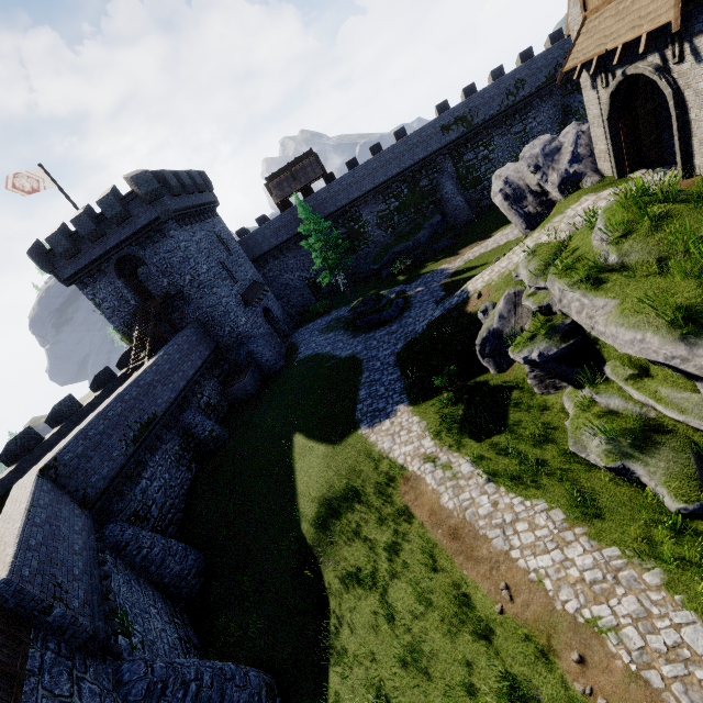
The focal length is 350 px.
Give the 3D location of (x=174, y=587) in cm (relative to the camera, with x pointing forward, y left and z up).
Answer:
(1606, 811, -1077)

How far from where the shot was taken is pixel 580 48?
13516 millimetres

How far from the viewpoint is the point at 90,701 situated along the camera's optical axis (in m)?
7.55

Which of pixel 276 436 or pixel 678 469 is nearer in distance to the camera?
pixel 678 469

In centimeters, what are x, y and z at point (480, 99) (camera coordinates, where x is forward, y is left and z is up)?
(3341, -1227, 2396)

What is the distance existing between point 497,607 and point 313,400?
14.5 meters

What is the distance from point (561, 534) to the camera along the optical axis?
352 inches

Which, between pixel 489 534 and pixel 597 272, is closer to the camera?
pixel 597 272

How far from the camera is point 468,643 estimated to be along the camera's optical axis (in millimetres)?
9016

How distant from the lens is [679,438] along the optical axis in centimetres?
866

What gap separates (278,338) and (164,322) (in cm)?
965

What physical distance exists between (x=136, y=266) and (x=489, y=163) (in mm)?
34780

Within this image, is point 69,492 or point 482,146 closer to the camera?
point 69,492

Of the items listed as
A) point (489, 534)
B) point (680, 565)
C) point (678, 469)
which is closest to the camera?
point (680, 565)

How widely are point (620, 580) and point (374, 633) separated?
7198 millimetres

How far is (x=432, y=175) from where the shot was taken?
36.8m

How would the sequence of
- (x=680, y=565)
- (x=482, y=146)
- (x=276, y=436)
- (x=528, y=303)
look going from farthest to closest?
(x=482, y=146) > (x=276, y=436) > (x=528, y=303) > (x=680, y=565)

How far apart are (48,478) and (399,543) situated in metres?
14.2

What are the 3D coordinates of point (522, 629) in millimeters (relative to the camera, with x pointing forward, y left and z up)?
(8398, -4081, -6653)

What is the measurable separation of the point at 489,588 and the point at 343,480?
23.8ft

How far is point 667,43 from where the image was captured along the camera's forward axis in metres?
10.9

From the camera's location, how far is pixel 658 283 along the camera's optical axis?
25.9ft

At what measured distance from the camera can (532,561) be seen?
884cm
